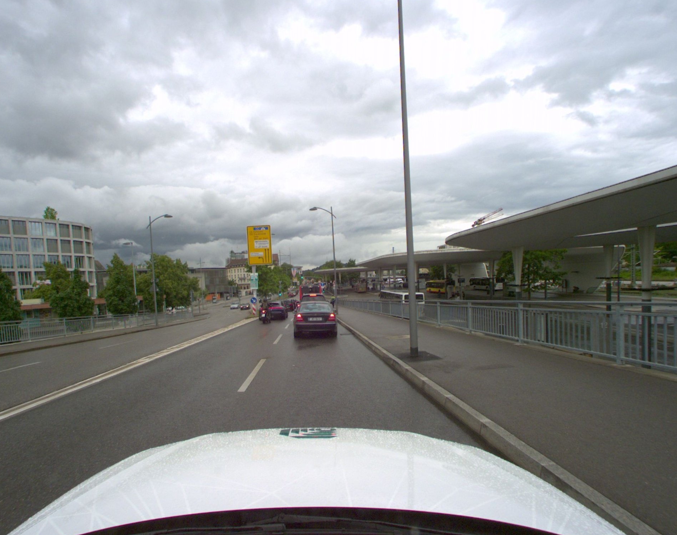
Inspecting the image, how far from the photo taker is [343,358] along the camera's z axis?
8.35 metres

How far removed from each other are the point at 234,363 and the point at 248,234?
85.7 ft

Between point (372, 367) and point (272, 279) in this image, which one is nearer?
point (372, 367)

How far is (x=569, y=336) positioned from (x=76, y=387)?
9115mm

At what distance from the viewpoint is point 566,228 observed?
17405mm

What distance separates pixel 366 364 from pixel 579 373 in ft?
12.4

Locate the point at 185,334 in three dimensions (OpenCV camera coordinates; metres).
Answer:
(-7.49, 3.23, 15.89)

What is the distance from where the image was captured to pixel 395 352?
8.17 m

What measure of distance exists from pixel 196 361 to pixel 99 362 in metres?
2.76

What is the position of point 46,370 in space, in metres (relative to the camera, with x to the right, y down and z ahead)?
(-7.19, 2.47, 7.59)

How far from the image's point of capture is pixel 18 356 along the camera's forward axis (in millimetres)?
10612

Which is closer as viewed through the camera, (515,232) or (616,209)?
(616,209)

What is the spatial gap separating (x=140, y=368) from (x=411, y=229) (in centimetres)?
681

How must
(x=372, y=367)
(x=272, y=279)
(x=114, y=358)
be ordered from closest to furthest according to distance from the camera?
(x=372, y=367), (x=114, y=358), (x=272, y=279)

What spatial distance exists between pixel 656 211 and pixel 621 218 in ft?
4.21

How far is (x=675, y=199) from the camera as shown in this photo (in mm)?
11951

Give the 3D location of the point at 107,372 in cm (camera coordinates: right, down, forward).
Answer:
(-511, 229, 697)

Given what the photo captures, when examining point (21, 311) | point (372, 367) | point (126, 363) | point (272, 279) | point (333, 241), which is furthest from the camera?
point (272, 279)

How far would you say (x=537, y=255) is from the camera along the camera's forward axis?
127 feet

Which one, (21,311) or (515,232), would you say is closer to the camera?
(21,311)

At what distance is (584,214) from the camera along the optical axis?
14.8 metres

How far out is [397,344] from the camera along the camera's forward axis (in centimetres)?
946

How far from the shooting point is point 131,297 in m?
25.6
